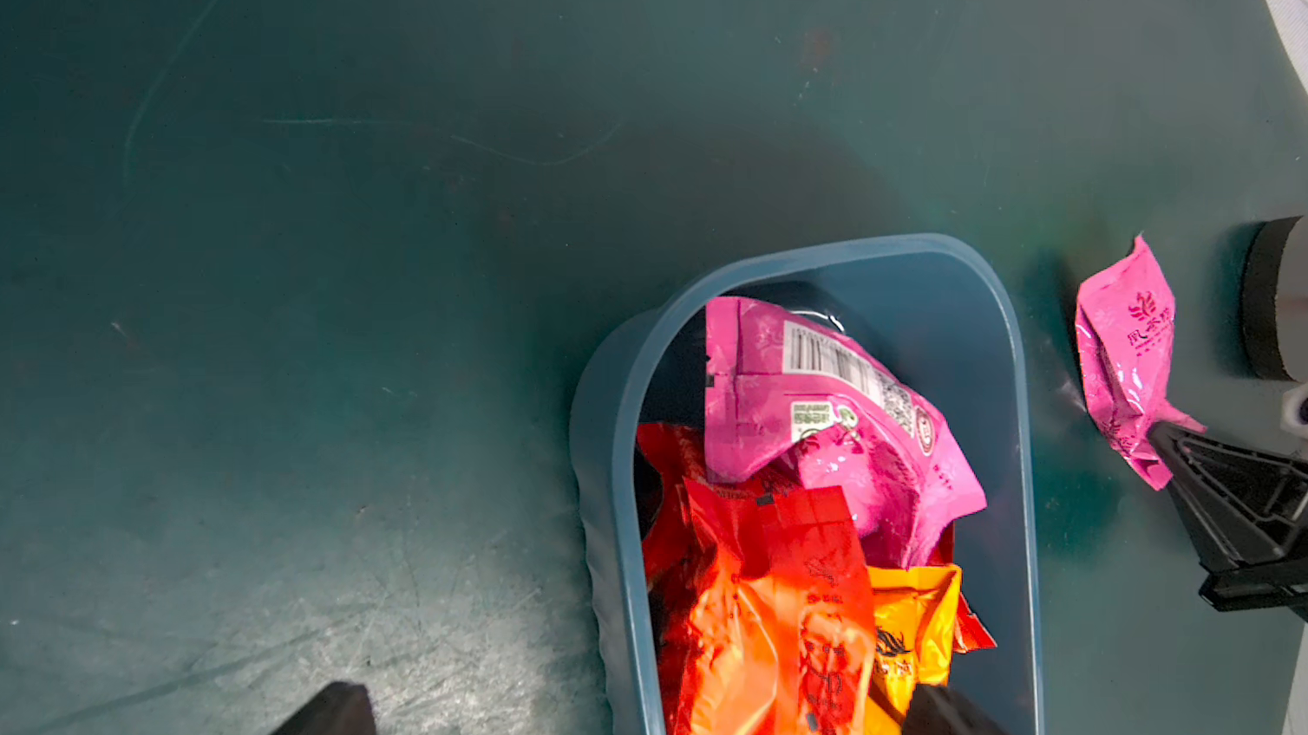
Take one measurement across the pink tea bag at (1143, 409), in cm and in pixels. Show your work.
Physical size: about 13.0 cm
Opposite edges: (1110, 267), (1162, 488)
Size in pixels = sqrt((1162 - 1110)^2 + (488 - 267)^2) = 227 px
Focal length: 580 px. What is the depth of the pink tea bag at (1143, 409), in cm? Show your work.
Depth = focal length * physical size / size in pixels = 580 * 13.0 / 227 = 33.2 cm
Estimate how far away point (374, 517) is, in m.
0.173
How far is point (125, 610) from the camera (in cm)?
14.8
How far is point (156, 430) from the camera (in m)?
0.149
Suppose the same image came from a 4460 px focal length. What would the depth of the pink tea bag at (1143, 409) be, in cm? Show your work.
Depth = focal length * physical size / size in pixels = 4460 * 13.0 / 227 = 255.4 cm
